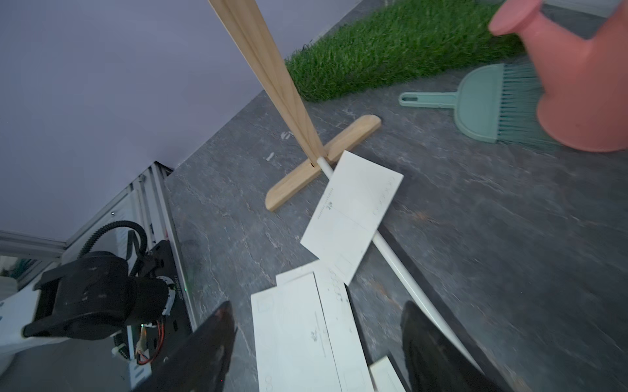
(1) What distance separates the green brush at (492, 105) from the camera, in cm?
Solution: 29.2 cm
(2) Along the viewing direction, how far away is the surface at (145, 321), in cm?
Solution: 32.7 cm
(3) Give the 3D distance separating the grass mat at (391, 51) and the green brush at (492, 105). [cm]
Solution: 15.8 cm
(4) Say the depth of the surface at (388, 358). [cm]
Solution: 23.7 cm
